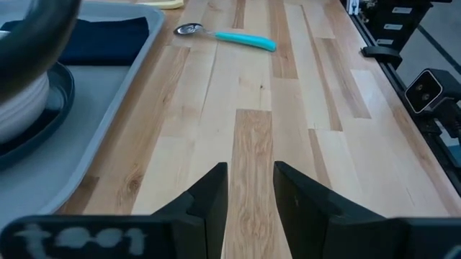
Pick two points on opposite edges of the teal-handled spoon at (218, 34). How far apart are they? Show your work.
True size ≈ 19.0 cm
Edges: (177, 27), (276, 44)
Size in the image = √((276 − 177)² + (44 − 27)²) = 100 px
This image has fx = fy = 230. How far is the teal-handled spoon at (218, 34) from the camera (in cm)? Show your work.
Distance = focal length × true size ÷ size in the image = 230 × 19.0 ÷ 100 = 43.7 cm
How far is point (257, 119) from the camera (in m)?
0.296
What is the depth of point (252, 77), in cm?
35.3
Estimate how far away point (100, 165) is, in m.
0.243
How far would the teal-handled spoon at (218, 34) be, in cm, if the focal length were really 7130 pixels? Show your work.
Distance = focal length × true size ÷ size in the image = 7130 × 19.0 ÷ 100 = 1354.7 cm
